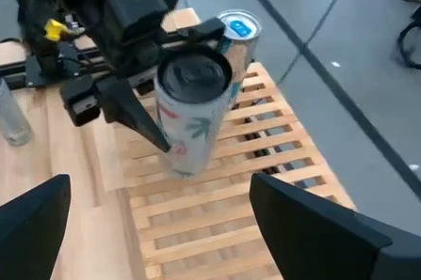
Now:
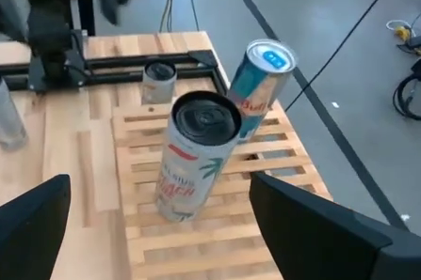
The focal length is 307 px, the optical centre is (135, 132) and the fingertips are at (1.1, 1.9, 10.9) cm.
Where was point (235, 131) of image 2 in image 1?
[224, 86]
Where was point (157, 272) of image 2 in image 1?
[164, 234]
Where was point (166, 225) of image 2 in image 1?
[169, 190]
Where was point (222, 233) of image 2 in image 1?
[222, 193]
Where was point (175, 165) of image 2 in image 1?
[166, 126]
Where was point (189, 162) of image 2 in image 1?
[175, 120]
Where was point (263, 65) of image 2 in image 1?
[230, 34]
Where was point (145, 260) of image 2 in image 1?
[151, 224]
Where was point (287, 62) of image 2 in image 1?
[253, 29]
